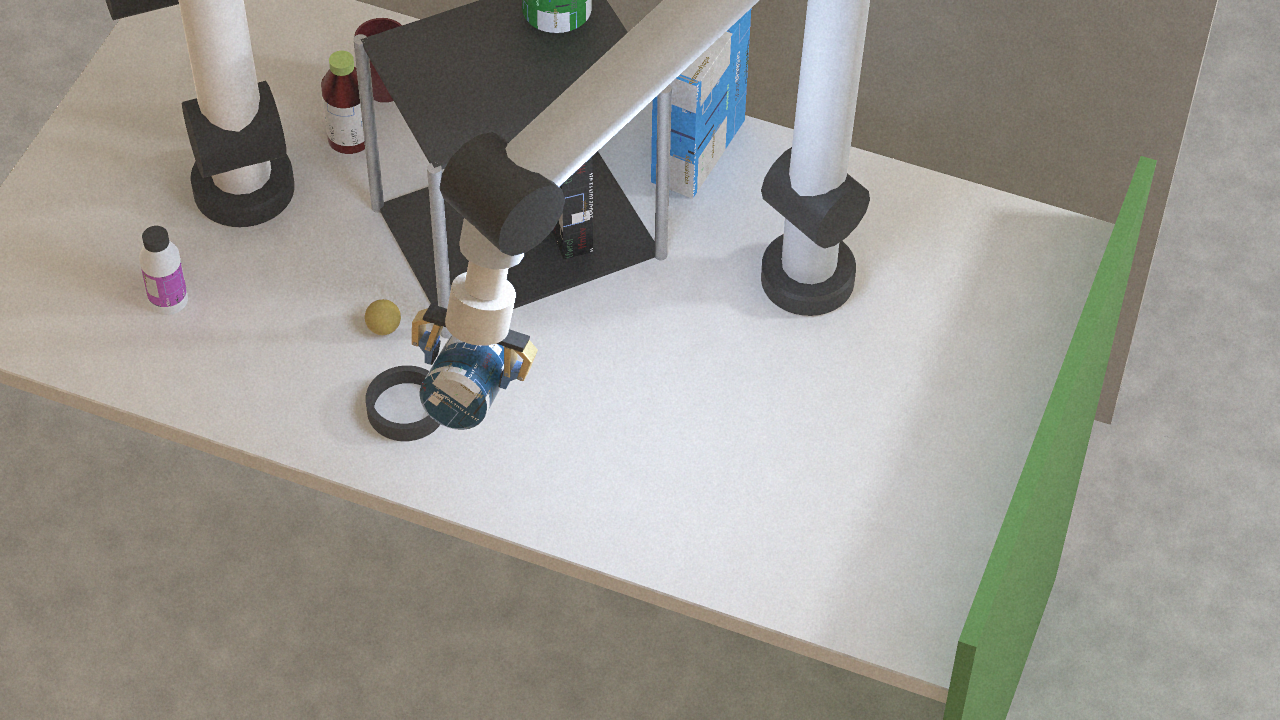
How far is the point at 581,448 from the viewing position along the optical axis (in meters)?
3.102

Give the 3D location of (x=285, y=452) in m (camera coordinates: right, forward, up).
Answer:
(-0.408, 3.095, -0.106)

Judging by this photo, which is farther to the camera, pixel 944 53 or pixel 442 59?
pixel 944 53

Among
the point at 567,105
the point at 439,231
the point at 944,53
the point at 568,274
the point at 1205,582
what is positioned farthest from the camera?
the point at 1205,582

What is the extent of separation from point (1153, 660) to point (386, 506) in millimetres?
1333

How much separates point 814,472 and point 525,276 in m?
0.440

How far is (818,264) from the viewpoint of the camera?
3181mm

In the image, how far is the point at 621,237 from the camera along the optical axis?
328.6cm

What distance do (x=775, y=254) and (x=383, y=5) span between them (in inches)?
40.95

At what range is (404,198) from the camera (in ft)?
10.896

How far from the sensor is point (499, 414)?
3130 mm

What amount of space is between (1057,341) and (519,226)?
2.702 ft

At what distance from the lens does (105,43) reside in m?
3.486

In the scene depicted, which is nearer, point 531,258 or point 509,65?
point 509,65

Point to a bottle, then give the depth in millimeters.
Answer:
[342,104], 3302 millimeters

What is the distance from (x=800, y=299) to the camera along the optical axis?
10.490 feet

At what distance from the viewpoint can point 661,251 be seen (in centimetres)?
326.0

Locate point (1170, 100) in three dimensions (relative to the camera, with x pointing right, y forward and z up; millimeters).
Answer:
(703, 3563, 344)
